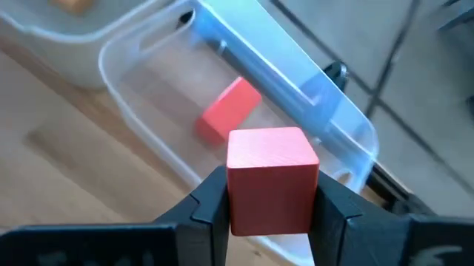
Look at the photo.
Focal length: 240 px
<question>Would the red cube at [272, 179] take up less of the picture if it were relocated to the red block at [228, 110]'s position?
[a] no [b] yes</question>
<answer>b</answer>
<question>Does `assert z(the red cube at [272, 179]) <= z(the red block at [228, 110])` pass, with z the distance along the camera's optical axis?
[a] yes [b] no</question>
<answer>a</answer>
